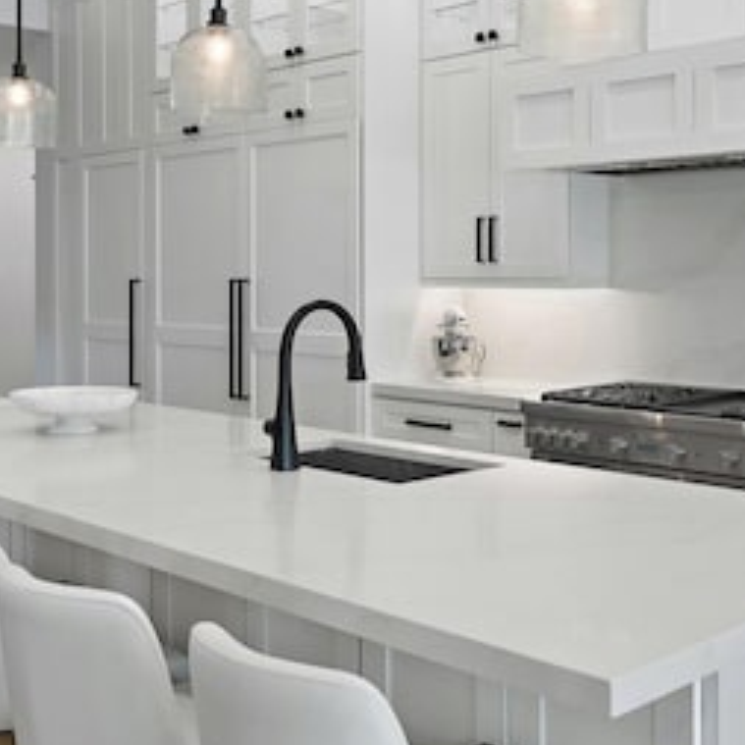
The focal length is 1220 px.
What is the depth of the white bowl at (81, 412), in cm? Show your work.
Edge pixels: (8, 398), (138, 395)
Real size ≈ 35.4 cm
Size in pixels = √((138 - 8)² + (398 - 395)²) = 130 px
Distance from the camera = focal length × real size / size in pixels = 1220 × 35.4 / 130 = 332.2 cm
